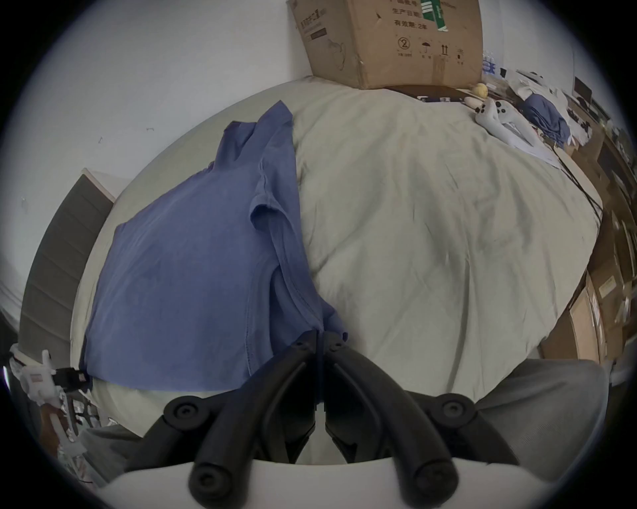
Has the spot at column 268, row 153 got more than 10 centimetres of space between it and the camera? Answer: Yes.
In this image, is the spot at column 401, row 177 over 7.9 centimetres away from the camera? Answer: Yes.
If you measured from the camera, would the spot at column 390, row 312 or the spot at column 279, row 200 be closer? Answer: The spot at column 390, row 312.
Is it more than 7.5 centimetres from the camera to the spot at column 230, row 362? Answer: Yes.
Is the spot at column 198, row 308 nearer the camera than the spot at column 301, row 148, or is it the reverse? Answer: The spot at column 198, row 308.
